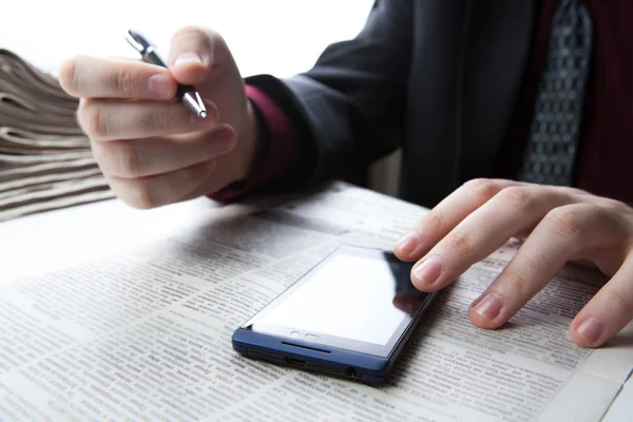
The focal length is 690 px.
(1) The smartphone less wide than 0.14 metres?
1: No
2: Yes
Solution: 2
(2) distance from camera to the smartphone?
1: 0.312 metres
2: 0.210 metres
Solution: 1
